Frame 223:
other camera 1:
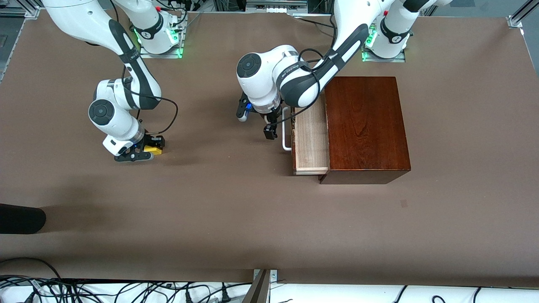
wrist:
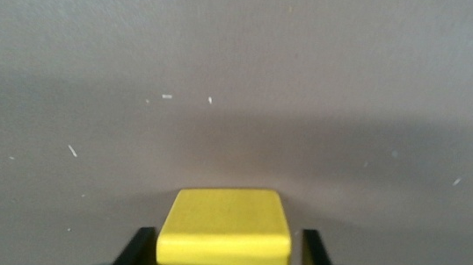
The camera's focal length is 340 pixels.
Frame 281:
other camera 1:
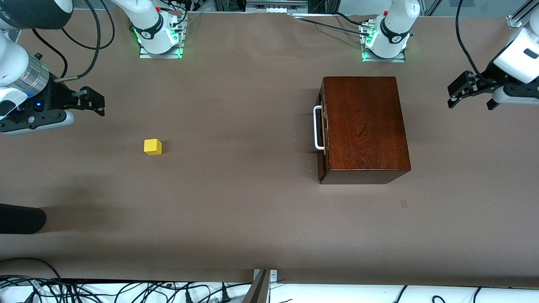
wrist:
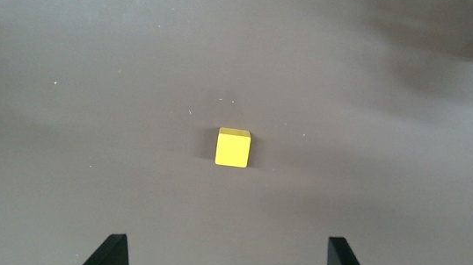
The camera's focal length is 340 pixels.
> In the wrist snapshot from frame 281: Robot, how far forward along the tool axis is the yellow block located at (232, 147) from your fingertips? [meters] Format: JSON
{"result_m": 0.365}
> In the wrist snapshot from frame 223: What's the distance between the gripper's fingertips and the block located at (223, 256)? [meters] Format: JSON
{"result_m": 0.042}
